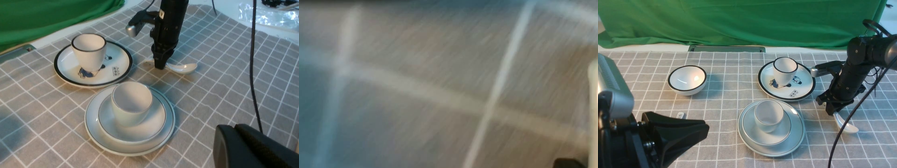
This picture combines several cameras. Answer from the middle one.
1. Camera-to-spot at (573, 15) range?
10.8 cm
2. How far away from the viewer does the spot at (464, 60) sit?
11.5 cm
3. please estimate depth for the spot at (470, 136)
12.5 cm
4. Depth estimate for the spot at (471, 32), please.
11.2 cm
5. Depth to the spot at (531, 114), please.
12.0 cm
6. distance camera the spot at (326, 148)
13.0 cm
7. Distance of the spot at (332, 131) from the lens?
12.7 cm
